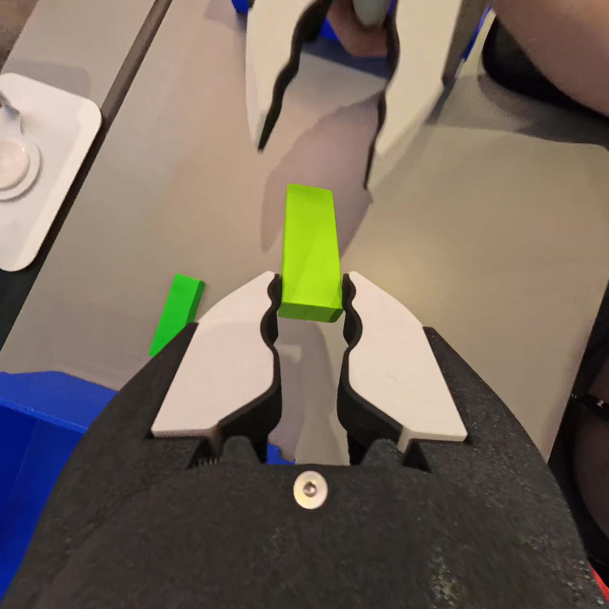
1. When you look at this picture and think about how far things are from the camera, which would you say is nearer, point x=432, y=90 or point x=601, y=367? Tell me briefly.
Point x=432, y=90, I think.
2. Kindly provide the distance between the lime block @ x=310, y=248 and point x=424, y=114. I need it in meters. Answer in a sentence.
They're about 0.085 metres apart.
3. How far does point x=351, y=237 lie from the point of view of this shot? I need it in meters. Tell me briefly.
Around 0.300 metres.
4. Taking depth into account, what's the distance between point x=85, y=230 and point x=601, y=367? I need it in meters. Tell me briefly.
About 0.671 metres, straight-line.
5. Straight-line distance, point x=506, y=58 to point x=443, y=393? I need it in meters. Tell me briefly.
0.388 metres
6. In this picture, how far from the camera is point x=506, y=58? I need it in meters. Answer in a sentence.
It's roughly 0.275 metres from the lens.
